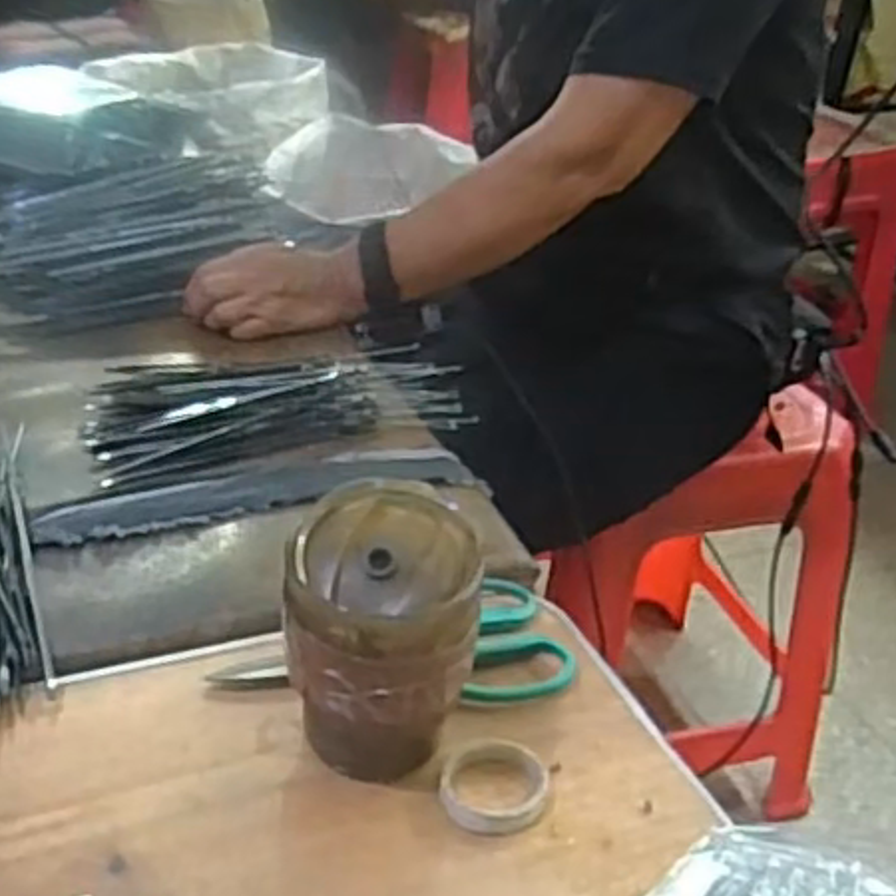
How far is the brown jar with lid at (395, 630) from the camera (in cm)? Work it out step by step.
Endpoints: (382, 481), (382, 782)
Real size: about 13.6 cm
Size in the image = 782 - 481 = 301 px
Focal length: about 1130 px
Depth = focal length * real size / size in the image = 1130 * 13.6 / 301 = 51.1 cm
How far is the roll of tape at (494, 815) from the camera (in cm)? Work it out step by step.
Endpoints: (437, 786), (551, 786)
Real size: about 5.1 cm
Size in the image = 551 - 437 = 114 px
Depth = focal length * real size / size in the image = 1130 * 5.1 / 114 = 50.6 cm
